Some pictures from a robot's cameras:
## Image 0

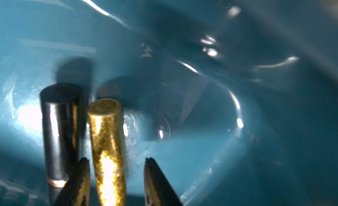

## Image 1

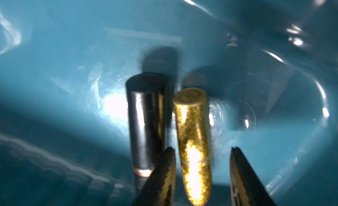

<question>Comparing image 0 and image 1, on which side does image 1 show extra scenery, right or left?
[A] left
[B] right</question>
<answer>A</answer>
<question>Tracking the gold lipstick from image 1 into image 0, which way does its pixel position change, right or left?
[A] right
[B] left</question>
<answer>B</answer>
